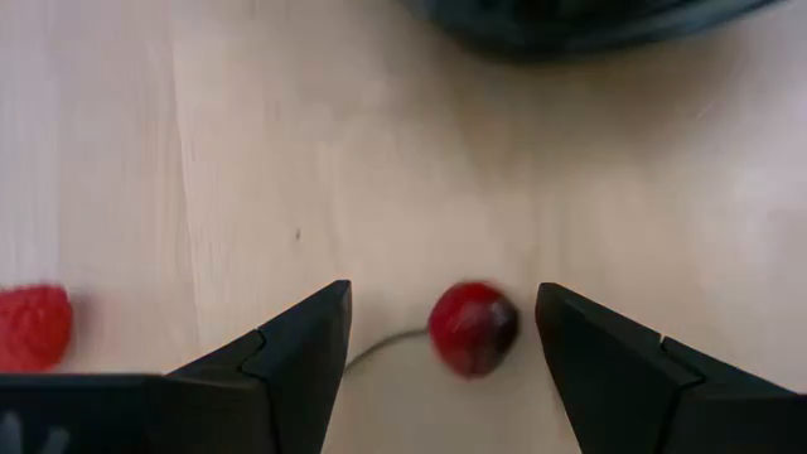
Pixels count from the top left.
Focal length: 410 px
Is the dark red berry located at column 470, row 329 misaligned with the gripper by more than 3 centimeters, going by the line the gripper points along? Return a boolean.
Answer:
false
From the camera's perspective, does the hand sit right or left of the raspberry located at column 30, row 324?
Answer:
right
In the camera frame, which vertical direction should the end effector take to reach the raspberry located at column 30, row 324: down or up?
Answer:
down
